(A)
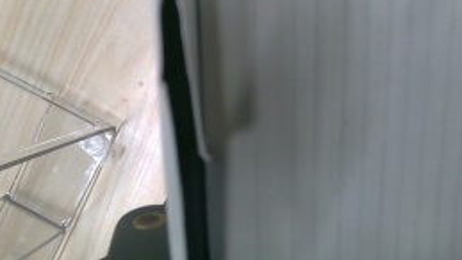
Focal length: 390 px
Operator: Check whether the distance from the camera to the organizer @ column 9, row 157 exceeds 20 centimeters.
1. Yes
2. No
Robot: 1
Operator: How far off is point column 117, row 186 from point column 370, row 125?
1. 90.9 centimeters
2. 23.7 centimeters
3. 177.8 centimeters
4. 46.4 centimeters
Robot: 2
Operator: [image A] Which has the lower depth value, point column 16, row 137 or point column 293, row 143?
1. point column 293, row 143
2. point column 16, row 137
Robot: 1
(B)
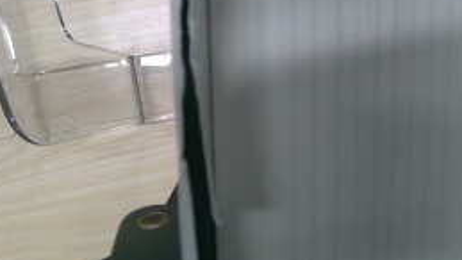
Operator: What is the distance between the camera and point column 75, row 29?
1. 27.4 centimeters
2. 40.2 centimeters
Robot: 1
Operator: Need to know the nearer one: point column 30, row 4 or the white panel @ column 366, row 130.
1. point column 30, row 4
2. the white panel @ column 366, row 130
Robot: 2
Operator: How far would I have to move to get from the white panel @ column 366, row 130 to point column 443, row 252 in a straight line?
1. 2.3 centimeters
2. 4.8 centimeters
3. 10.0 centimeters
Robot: 1
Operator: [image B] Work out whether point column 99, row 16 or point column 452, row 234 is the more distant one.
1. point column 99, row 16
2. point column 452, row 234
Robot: 1
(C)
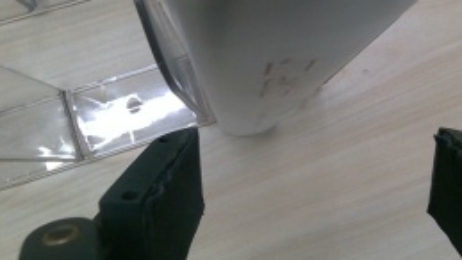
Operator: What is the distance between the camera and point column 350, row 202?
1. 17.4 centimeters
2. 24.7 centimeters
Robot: 2
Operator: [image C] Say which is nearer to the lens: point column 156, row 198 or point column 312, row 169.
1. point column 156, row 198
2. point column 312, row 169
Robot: 1
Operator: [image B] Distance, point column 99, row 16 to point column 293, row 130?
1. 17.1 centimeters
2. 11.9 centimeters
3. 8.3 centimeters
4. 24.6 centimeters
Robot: 4
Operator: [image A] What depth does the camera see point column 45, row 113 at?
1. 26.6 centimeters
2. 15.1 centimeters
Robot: 1
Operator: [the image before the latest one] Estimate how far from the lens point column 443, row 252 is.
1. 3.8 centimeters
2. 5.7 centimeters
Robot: 2
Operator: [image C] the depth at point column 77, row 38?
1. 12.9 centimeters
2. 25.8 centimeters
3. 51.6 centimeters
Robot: 2
